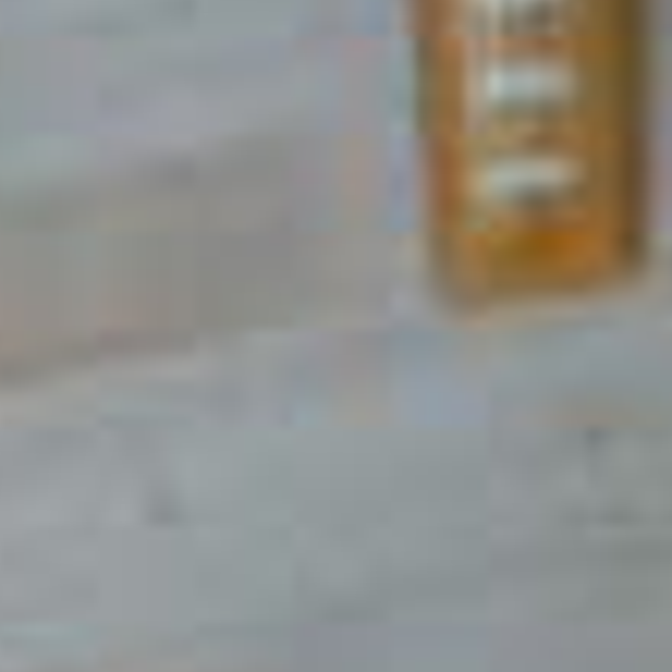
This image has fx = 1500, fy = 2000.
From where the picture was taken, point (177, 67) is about 318 mm away.
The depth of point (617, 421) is 337 mm.
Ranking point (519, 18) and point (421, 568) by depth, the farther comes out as point (421, 568).
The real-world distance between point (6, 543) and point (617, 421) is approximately 143 mm.
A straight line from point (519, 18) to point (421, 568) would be 109 mm long.
